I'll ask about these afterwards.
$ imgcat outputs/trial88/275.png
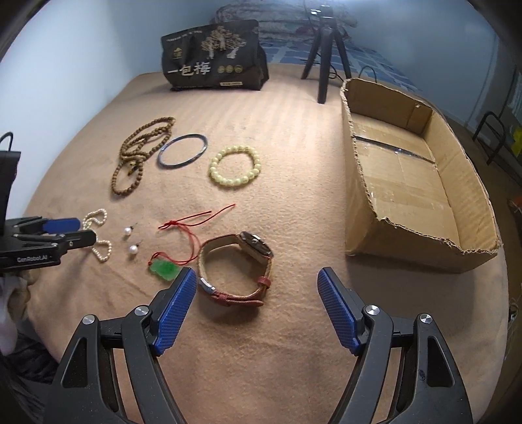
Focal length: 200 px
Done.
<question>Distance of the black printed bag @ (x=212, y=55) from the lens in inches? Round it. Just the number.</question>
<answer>12</answer>
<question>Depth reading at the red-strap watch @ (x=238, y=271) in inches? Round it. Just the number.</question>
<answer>6</answer>
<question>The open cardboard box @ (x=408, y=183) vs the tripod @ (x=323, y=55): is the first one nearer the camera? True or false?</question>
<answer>True</answer>
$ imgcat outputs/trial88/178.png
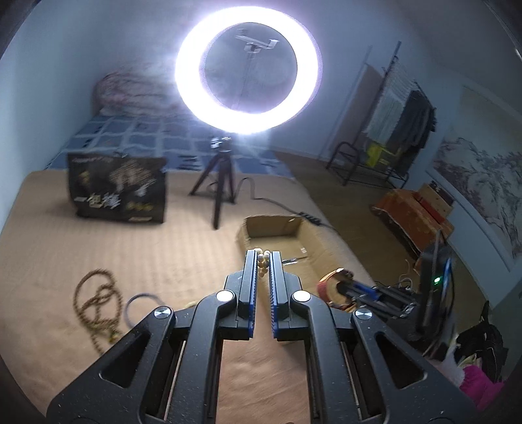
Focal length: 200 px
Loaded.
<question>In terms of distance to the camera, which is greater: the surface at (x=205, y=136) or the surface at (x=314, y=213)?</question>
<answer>surface at (x=205, y=136)</answer>
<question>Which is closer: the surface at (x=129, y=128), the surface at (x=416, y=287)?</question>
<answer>surface at (x=129, y=128)</answer>
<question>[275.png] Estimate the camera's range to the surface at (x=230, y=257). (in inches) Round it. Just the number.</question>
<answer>6</answer>
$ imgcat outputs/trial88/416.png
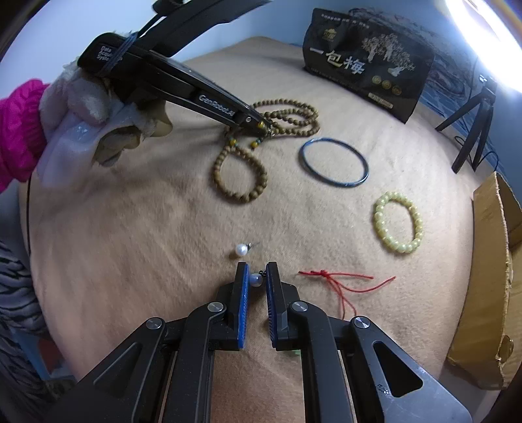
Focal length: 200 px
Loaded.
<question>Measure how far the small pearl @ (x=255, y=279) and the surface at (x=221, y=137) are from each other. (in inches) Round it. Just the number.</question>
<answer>6</answer>
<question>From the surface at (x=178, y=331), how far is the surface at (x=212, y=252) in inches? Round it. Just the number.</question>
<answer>3</answer>
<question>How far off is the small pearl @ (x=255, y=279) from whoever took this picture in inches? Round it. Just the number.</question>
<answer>5</answer>
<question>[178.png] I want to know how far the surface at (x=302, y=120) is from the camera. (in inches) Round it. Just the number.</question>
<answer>73</answer>
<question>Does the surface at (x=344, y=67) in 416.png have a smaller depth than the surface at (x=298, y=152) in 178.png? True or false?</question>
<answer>True</answer>
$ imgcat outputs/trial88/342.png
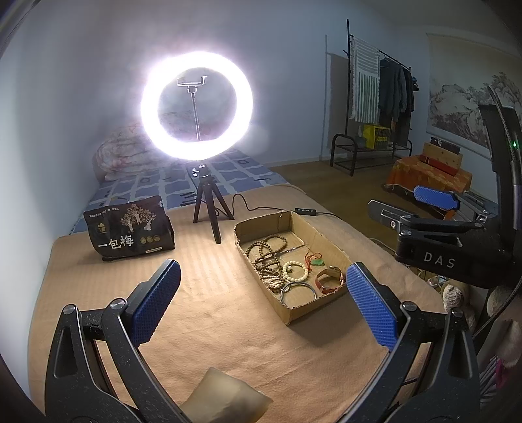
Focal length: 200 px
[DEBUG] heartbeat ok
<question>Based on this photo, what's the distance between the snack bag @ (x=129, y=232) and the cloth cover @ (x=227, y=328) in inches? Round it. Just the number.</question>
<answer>13</answer>
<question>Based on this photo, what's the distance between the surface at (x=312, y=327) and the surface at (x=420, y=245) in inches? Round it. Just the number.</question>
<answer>11</answer>
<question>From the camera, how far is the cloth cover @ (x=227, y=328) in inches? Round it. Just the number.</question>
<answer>12</answer>
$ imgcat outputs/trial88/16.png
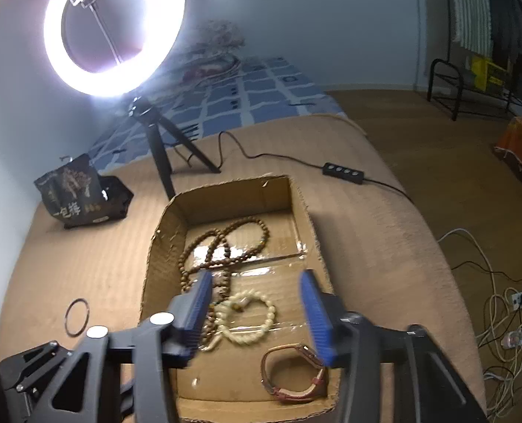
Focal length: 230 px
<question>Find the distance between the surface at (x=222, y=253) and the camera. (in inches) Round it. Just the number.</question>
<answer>11</answer>
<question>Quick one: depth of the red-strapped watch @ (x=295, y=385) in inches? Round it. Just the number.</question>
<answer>7</answer>
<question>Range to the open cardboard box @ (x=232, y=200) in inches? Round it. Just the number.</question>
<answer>12</answer>
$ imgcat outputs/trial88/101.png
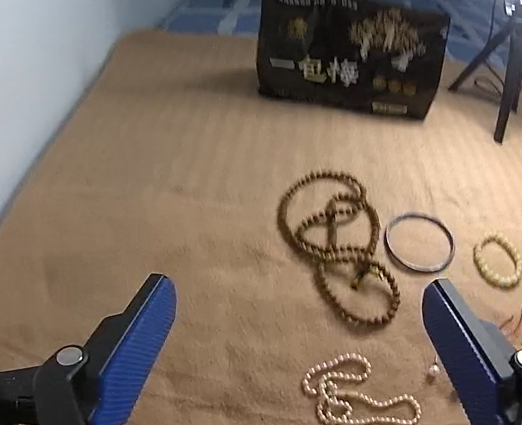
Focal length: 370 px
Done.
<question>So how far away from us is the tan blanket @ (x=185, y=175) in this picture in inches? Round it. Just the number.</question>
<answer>15</answer>
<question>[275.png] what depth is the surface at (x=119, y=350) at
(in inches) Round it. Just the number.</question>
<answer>5</answer>
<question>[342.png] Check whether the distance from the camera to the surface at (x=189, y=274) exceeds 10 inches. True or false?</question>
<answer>True</answer>
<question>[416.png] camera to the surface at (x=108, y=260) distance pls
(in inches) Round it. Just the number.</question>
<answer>5</answer>
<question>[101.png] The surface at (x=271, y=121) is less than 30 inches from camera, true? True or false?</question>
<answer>True</answer>
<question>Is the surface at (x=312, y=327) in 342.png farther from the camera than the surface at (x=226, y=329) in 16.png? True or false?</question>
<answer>True</answer>
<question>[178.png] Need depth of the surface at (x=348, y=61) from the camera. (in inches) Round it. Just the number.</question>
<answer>59</answer>
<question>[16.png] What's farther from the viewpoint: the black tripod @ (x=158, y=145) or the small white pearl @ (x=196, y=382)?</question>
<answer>black tripod</answer>
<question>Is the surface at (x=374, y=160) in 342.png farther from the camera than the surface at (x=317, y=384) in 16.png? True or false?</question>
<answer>True</answer>
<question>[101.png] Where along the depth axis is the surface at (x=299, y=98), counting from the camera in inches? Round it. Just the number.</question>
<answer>18</answer>
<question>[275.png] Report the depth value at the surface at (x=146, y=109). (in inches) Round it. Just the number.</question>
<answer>13</answer>
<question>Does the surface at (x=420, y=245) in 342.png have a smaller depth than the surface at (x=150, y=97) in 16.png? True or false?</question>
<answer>True</answer>
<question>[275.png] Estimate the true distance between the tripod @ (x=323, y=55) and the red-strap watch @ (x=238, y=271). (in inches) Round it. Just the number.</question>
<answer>14</answer>
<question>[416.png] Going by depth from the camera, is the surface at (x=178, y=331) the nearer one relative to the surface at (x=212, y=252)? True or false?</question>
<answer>True</answer>
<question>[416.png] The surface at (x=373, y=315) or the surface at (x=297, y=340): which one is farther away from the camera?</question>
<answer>surface at (x=373, y=315)</answer>
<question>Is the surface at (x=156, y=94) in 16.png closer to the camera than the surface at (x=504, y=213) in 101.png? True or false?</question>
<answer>False</answer>
